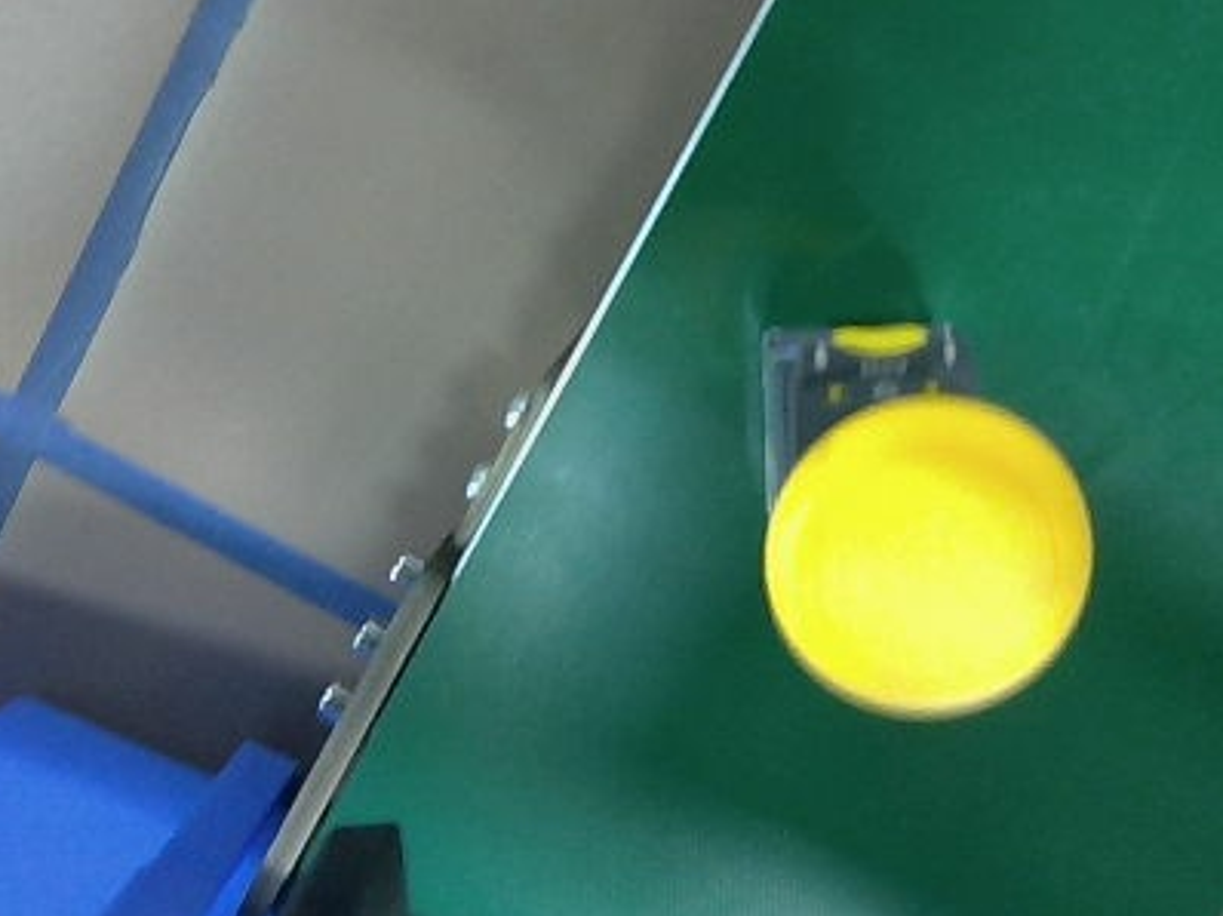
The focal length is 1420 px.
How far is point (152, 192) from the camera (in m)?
0.305
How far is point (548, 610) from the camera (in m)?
0.244
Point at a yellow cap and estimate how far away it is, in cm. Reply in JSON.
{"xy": [932, 524], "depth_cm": 17.2}
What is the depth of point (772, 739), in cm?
24.7
